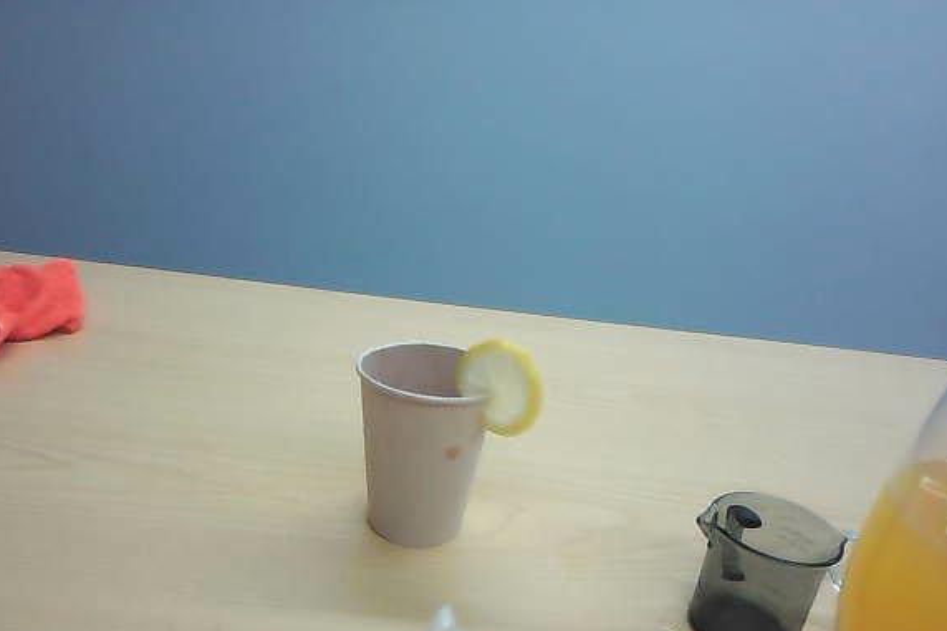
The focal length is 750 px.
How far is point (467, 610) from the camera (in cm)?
36.4
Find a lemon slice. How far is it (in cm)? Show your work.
Position in the image: (504, 386)
Endpoints: (475, 345), (532, 425)
Apparent size = √((532 − 475)² + (425 − 345)²) = 98 px
Physical size ≈ 4.7 cm
Depth = focal length × physical size / apparent size = 750 × 4.7 / 98 = 36.0 cm
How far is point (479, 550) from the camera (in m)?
0.407
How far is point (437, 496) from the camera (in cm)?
38.8
